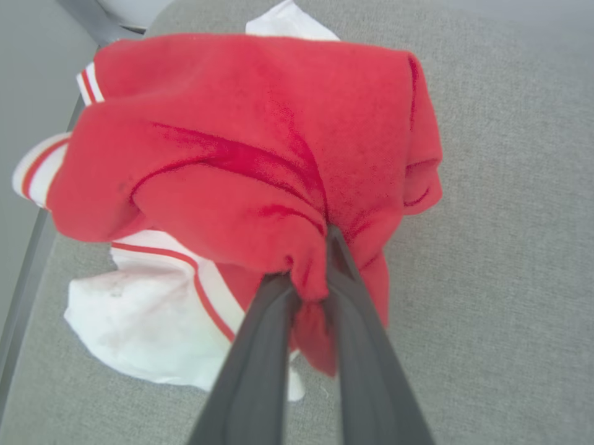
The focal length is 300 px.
[INFO] estimated depth of the spot at [483, 145] (centimeters): 18.8
[INFO] camera depth of the spot at [75, 423] (centimeters): 20.6
[INFO] front-most of the spot at [518, 293], the spot at [57, 122]: spot at [518, 293]
[INFO] the spot at [585, 63] depth estimate (centimeters): 19.7
